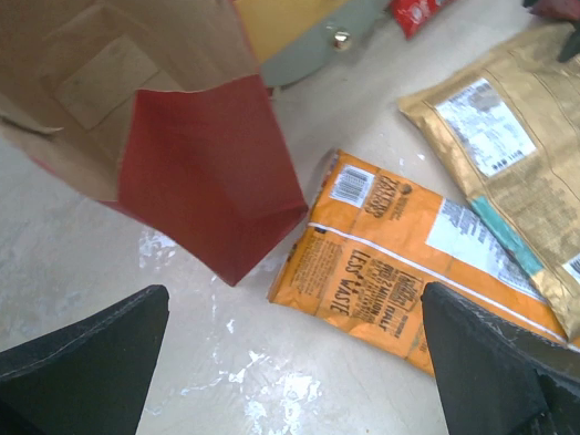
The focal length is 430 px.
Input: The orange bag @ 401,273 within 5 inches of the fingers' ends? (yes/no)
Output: No
